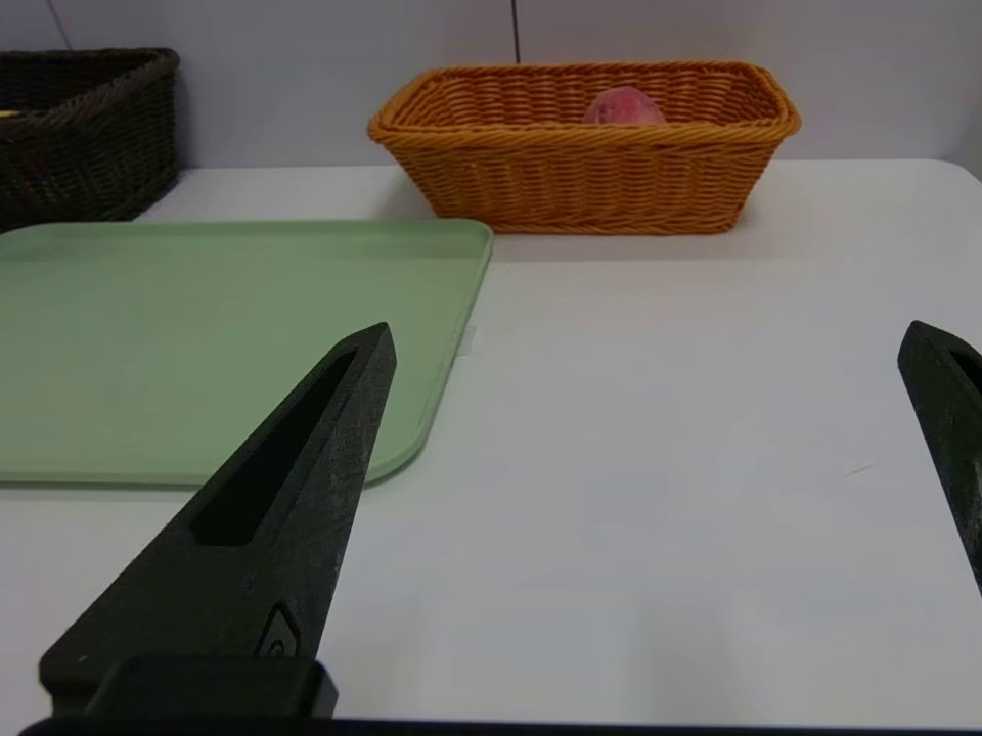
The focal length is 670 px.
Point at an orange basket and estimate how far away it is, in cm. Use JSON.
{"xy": [582, 173], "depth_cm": 44.8}
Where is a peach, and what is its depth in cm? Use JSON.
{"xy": [623, 106], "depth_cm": 49.8}
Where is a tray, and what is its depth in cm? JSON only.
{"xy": [131, 337], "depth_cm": 39.5}
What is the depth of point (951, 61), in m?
0.555
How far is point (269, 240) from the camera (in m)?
0.497
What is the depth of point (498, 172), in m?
0.452
